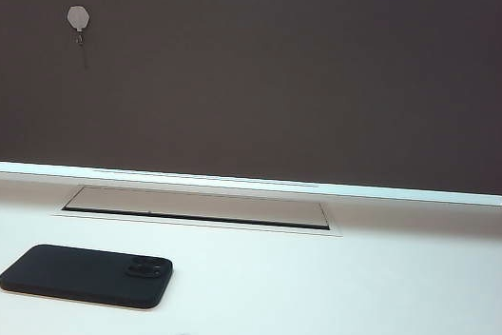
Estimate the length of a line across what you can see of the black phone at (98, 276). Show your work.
True size ≈ 16.5 cm
Edges: (10, 266), (167, 284)
Size in the image = sqrt((167 - 10)^2 + (284 - 266)^2) = 158 px
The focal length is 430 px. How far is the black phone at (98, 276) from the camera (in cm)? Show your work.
Depth = focal length * true size / size in the image = 430 * 16.5 / 158 = 44.9 cm
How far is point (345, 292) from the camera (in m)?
0.452
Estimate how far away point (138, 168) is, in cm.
71.2
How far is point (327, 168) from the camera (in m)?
0.694
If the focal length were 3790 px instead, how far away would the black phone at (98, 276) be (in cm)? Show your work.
Depth = focal length * true size / size in the image = 3790 * 16.5 / 158 = 395.8 cm
